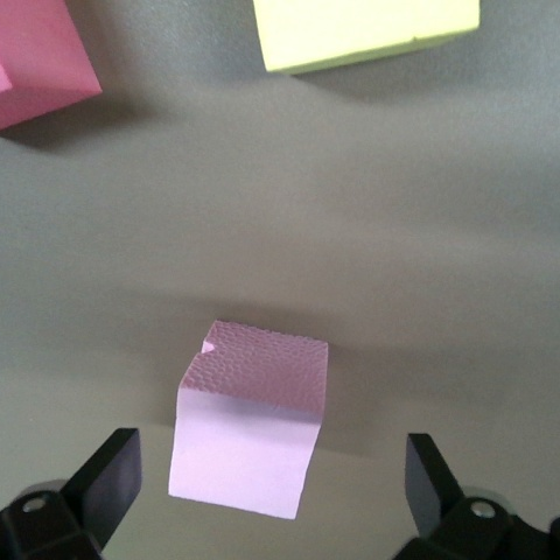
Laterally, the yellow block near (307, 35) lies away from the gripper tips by 12 mm right.
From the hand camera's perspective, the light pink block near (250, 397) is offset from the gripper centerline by 15 mm up.
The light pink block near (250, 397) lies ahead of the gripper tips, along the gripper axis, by 19 mm.
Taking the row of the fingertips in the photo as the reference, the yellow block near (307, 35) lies above it.
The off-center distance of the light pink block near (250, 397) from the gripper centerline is 11 mm left.
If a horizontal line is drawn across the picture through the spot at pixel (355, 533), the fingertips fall above it.
